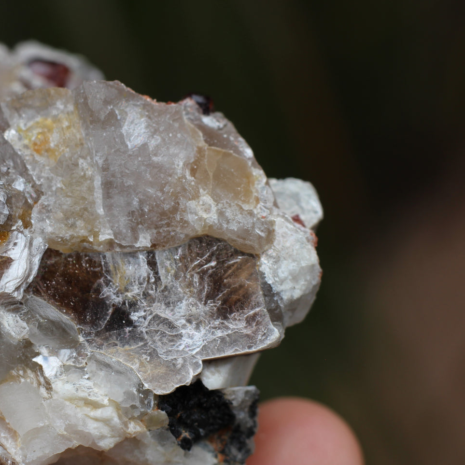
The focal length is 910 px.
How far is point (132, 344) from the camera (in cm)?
11.3
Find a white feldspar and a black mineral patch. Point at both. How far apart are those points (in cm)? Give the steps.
White feldspar: pixel (298, 200), depth ≈ 12.8 cm
Black mineral patch: pixel (214, 419), depth ≈ 11.8 cm
Offset across the image ≈ 3.2 cm
Depth offset = 12.8 - 11.8 = 1.0 cm
Straight-line distance = √(offset across the image² + depth offset²) = √(3.2² + 1.0²) = 3.4 cm
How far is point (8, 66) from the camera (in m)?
0.158
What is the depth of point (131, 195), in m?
0.113
